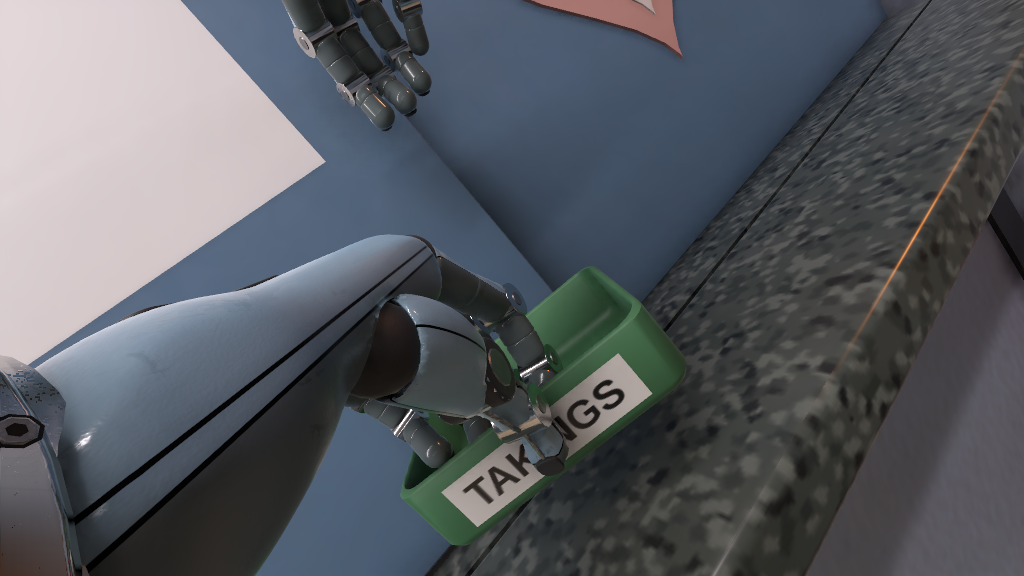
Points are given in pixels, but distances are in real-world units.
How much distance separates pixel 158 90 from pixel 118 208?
79 mm

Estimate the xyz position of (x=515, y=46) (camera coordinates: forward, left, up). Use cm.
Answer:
(40.5, -0.3, 22.5)

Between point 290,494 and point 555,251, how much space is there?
0.346m

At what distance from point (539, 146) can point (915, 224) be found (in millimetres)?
274

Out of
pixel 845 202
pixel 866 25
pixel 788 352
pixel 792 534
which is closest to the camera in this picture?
pixel 792 534

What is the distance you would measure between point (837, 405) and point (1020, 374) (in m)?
0.606

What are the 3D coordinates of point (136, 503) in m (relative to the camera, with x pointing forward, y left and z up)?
(0.047, 0.041, -0.023)

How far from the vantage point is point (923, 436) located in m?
0.468

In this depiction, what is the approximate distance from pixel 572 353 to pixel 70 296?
11.58 inches

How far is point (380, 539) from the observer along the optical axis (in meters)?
0.292

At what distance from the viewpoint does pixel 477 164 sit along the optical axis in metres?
0.379

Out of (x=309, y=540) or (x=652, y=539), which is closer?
(x=652, y=539)

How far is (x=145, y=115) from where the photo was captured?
10.60 inches

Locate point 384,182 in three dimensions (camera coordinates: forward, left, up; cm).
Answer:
(31.9, 9.3, 7.7)

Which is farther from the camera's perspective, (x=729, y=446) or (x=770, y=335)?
(x=770, y=335)

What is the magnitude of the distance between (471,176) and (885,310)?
0.294m

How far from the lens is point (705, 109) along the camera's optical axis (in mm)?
485

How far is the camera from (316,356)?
7.5 cm

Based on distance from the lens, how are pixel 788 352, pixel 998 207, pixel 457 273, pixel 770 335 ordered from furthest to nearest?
pixel 998 207
pixel 770 335
pixel 788 352
pixel 457 273

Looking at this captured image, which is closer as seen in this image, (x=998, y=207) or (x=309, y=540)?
(x=309, y=540)

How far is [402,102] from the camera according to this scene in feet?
0.894

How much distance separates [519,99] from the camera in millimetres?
401

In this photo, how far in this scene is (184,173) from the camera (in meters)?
0.274
